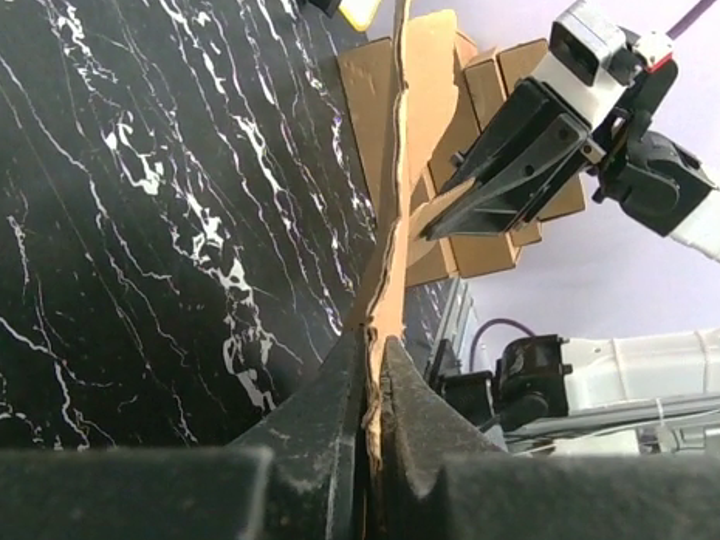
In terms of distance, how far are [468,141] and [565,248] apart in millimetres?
337

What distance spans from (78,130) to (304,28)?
0.349 metres

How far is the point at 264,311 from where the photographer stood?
1.319ft

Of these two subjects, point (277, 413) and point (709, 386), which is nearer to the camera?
point (277, 413)

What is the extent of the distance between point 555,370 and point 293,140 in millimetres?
352

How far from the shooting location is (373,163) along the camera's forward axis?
25.29 inches

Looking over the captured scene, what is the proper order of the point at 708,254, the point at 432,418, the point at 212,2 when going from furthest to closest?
the point at 708,254
the point at 212,2
the point at 432,418

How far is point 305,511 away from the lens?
1.77 inches

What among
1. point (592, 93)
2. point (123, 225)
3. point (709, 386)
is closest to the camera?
point (123, 225)

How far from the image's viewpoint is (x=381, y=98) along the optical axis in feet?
2.087

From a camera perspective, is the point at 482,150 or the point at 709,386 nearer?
the point at 482,150

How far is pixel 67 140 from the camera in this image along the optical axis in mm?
281

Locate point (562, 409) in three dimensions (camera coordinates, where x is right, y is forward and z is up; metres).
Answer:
(0.210, 0.621, -0.144)

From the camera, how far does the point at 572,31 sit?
14.54 inches

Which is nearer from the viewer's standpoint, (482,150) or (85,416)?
(85,416)

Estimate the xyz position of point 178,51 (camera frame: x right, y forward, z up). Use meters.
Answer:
(-0.113, 0.380, 0.136)

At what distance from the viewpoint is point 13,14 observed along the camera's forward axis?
10.57 inches

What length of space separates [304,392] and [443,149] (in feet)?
1.855

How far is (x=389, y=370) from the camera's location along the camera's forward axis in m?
0.113

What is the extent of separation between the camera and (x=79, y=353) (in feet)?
0.853

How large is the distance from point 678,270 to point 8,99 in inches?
33.88

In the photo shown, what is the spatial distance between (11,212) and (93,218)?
0.139 feet

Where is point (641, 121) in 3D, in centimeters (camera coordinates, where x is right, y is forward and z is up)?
(20.8, 44.0, 11.0)
